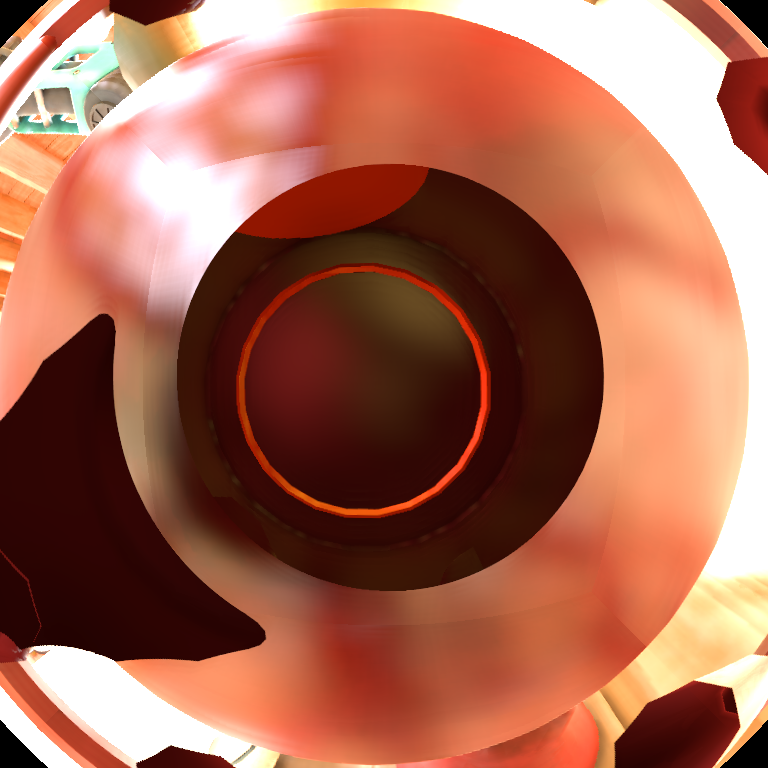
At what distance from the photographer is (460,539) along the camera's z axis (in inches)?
2.78

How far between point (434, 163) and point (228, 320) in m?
0.081

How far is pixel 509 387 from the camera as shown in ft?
0.258

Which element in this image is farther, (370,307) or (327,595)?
(370,307)

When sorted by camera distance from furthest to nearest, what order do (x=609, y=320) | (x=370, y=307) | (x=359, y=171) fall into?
(x=370, y=307)
(x=359, y=171)
(x=609, y=320)

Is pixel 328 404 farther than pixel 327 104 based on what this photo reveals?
Yes

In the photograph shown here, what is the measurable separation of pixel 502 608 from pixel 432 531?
7.0 cm

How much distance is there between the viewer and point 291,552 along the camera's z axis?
7.1cm

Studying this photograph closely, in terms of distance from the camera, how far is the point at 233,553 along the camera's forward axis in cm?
1.6

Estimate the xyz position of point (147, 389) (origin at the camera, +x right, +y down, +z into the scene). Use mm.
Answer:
(-15, 0, 16)

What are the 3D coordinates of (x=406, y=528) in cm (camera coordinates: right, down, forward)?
(0.6, 4.1, 8.0)

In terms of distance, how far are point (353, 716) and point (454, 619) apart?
17 millimetres

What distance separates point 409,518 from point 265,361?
0.059 m

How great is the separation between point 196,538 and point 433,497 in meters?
0.072

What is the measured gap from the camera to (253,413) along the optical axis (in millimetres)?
80

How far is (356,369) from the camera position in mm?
80

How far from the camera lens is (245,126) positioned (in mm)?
15

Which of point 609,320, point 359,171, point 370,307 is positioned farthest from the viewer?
point 370,307

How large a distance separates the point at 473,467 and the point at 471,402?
0.71 inches

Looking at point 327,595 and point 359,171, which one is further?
point 359,171

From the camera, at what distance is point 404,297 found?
7.9 centimetres

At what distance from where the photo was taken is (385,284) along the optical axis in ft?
0.259

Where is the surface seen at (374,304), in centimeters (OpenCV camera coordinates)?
(-0.2, -2.1, 7.9)
